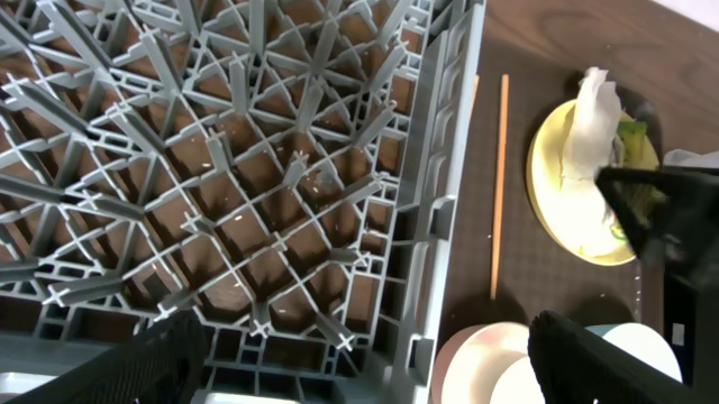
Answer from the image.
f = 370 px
With respect to the gripper tips, the lateral displacement of the chopstick near (506, 77) is 15.7 cm right.
Moving straight along its axis, the tool tip reaches the level of the yellow plate near (547, 144) after 31.2 cm.
The distance between the camera and the chopstick near (506, 77) comes out to 39.6 cm.
In the photo, the yellow plate near (547, 144) is found to the right of the gripper.
